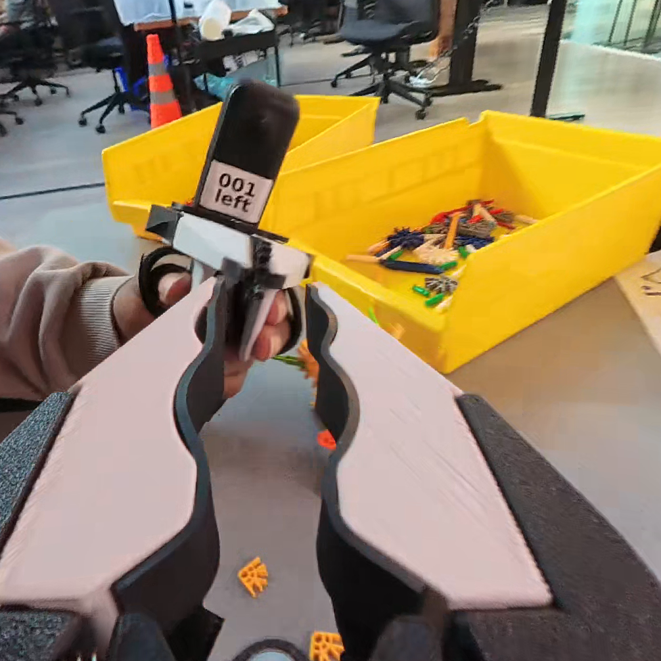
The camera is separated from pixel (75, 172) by 3.11 metres.
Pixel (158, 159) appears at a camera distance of 0.63 metres.
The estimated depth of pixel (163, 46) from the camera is 2.63 metres.
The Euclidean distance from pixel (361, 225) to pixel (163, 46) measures 2.64 metres.
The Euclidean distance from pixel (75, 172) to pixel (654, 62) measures 4.62 metres.
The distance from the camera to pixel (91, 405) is 0.09 metres.
